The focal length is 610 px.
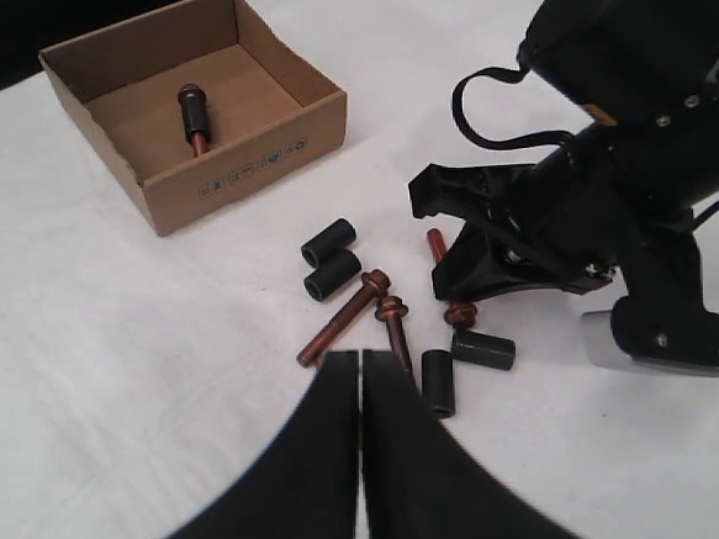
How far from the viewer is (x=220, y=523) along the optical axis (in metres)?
0.07

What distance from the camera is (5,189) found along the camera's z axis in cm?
40.2

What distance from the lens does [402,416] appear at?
0.09 m

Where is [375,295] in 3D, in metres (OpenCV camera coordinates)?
(0.010, 0.016, 0.370)

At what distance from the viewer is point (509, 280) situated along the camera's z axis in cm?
31.5

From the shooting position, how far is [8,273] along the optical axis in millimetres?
369

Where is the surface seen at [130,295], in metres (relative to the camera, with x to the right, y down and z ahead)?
(-0.138, 0.015, 0.367)

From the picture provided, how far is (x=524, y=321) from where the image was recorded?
1.245 ft

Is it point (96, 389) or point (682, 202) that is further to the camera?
point (96, 389)

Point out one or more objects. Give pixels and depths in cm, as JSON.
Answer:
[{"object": "copper bolt", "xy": [460, 315], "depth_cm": 35.7}]

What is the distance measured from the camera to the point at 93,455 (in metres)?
0.32

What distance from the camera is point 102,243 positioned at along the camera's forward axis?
0.39m

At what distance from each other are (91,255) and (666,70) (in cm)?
32.7

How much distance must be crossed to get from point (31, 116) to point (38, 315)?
0.17m

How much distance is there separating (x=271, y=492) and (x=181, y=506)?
264 millimetres

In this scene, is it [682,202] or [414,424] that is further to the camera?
[682,202]

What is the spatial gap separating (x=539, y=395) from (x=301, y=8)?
38.9 cm

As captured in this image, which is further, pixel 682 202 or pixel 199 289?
pixel 199 289
